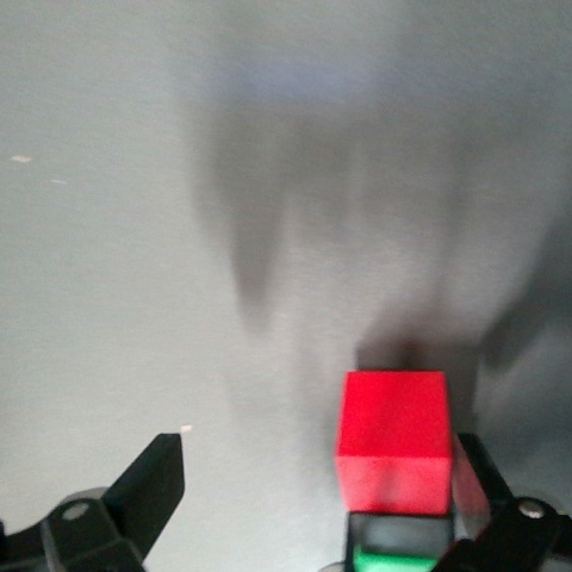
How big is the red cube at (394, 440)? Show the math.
Physical size ≈ 4.6 cm
Edges: (394, 372), (394, 513)
Size in the image = 513 - 372 = 141 px
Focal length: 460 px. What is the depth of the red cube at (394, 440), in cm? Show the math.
Distance = focal length * physical size / size in the image = 460 * 4.6 / 141 = 15.0 cm
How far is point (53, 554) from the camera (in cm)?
9.1
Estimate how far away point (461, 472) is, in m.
0.135
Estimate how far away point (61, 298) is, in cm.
17.7
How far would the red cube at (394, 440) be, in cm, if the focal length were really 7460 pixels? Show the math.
Distance = focal length * physical size / size in the image = 7460 * 4.6 / 141 = 243.4 cm
